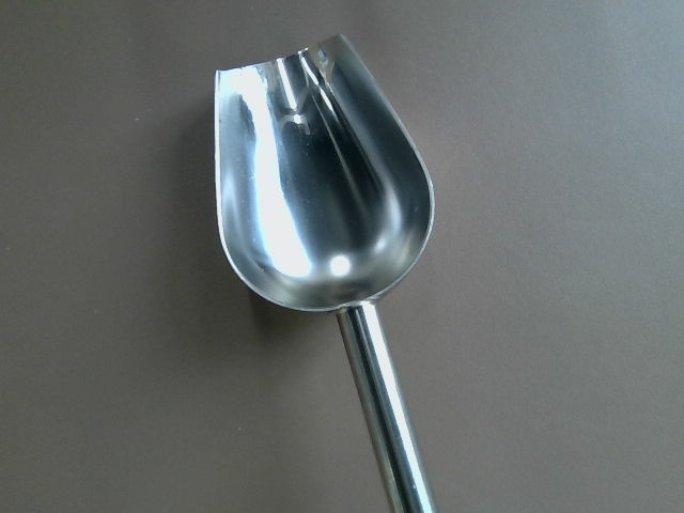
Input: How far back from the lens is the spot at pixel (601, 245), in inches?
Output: 10.0 inches
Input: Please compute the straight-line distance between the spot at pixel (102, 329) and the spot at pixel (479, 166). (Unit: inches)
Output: 8.5 inches
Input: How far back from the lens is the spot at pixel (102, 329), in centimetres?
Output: 26.1 centimetres
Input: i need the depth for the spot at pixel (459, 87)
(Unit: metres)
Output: 0.264 metres
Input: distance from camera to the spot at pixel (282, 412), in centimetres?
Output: 25.3 centimetres
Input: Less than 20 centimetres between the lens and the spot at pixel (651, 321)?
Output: No
